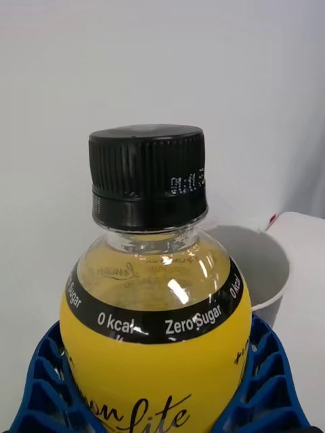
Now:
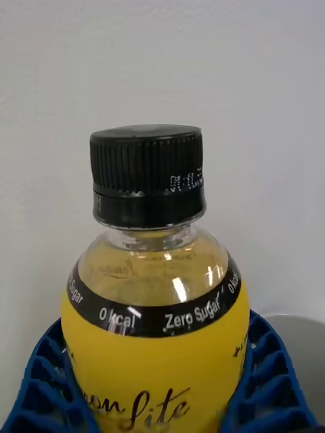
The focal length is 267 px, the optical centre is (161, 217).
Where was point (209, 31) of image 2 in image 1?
[108, 49]
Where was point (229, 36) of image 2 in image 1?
[122, 49]
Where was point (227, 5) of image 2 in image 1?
[116, 29]
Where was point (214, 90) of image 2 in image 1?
[122, 87]
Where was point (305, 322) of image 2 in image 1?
[227, 229]
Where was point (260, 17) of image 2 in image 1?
[141, 30]
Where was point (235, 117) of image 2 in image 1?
[141, 101]
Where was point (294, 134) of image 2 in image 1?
[188, 101]
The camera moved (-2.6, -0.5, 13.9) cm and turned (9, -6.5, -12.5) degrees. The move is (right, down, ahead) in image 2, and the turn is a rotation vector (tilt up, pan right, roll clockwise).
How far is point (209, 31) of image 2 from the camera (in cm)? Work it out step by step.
Match in image 1: (108, 49)
Lens distortion: small
With the camera's turn undone = (108, 49) rotated by (-9, 6.5, 12.5) degrees = (172, 100)
Parallax in y = 100 - 31 = 69 px
Pixels from centre = 100 - 217 = -117 px
Depth = (focal length * move down - pixels from centre * move ahead) / parallax = (267 * (-0.5) - (-117) * 13.9) / 69 = (-133.5 - (-1626.3)) / 69 = 1492.8 / 69 = 21.6 cm
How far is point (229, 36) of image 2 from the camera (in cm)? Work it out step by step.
Match in image 1: (122, 49)
Lens distortion: small
With the camera's turn undone = (122, 49) rotated by (-9, 6.5, 12.5) degrees = (184, 102)
Parallax in y = 102 - 36 = 66 px
Pixels from centre = 102 - 217 = -115 px
Depth = (focal length * move down - pixels from centre * move ahead) / parallax = (267 * (-0.5) - (-115) * 13.9) / 66 = (-133.5 - (-1598.5)) / 66 = 1465 / 66 = 22.2 cm
